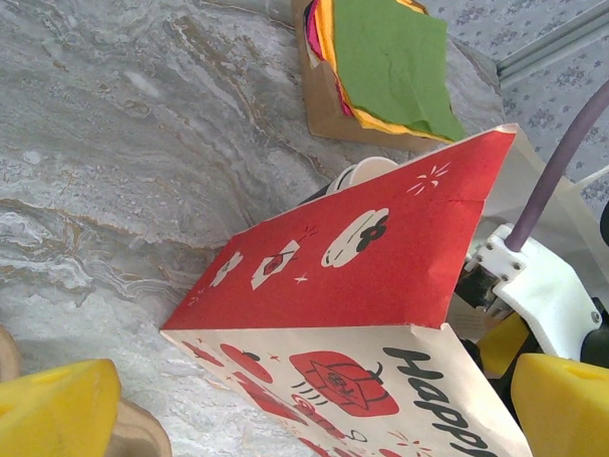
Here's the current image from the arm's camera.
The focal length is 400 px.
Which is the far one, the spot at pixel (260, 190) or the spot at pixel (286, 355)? the spot at pixel (260, 190)
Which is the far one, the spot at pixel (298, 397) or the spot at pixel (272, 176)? the spot at pixel (272, 176)
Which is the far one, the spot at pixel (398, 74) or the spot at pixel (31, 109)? the spot at pixel (398, 74)
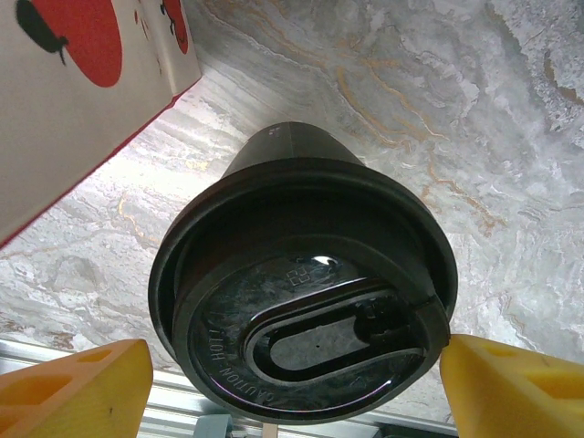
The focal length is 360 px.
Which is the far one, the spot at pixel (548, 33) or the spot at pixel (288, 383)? the spot at pixel (548, 33)
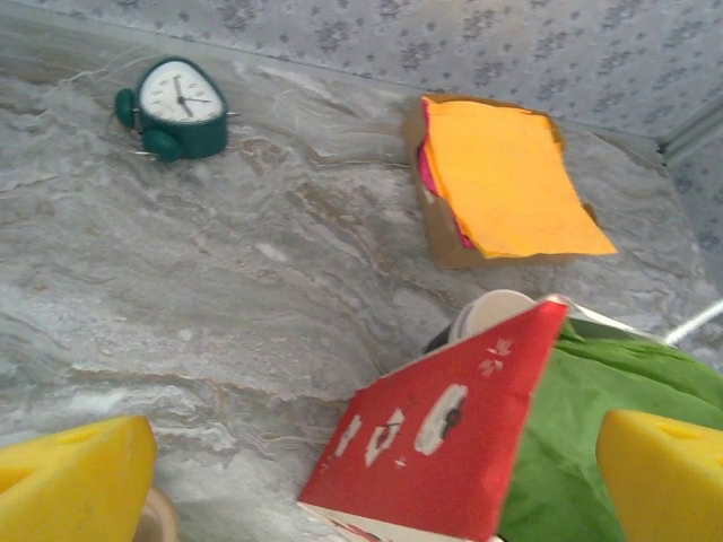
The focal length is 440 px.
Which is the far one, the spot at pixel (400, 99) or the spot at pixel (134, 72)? the spot at pixel (400, 99)
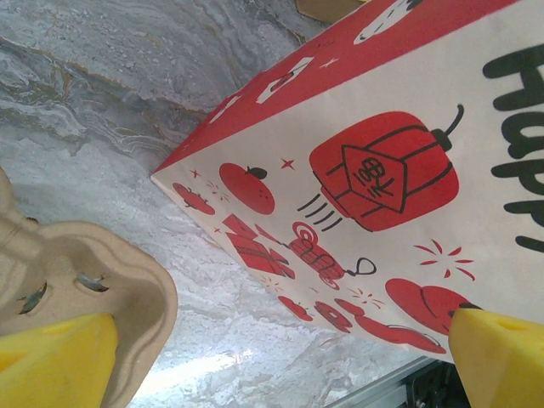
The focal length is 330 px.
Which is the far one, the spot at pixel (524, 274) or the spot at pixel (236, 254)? the spot at pixel (236, 254)
